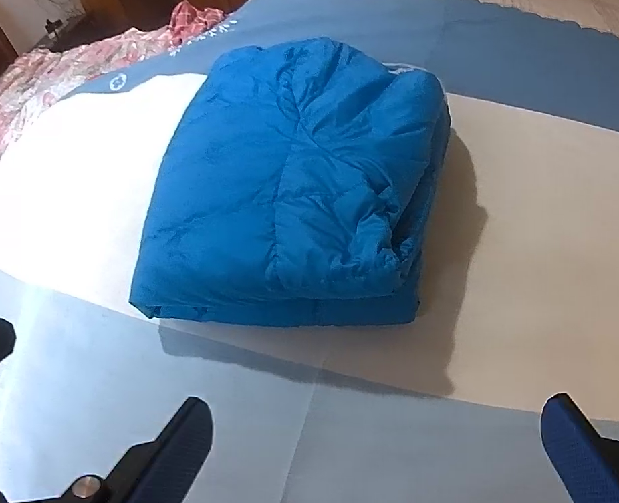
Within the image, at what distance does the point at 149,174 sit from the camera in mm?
461

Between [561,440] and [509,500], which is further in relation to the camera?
[509,500]

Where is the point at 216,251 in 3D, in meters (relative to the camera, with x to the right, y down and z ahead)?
(-0.060, 0.000, 0.262)

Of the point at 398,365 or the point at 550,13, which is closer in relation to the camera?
the point at 398,365

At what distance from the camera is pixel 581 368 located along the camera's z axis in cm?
25.9

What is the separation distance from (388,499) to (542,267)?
0.228 metres

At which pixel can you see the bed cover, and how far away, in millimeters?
(611, 241), 311 millimeters

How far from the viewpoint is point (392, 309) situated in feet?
0.936

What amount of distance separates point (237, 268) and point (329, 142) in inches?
4.35

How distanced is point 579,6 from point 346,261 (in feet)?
2.588

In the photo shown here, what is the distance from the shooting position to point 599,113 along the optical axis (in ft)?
1.334

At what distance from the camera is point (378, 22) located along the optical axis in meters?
0.569

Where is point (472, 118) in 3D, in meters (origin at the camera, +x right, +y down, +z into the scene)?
(0.177, -0.153, 0.419)

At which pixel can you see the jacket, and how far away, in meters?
(303, 188), 0.269 meters

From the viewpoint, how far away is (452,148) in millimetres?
397

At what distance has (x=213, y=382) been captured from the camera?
30.5 centimetres

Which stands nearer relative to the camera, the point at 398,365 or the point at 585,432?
the point at 585,432

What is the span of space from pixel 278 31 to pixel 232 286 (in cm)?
50.0

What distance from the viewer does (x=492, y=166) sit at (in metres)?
0.377
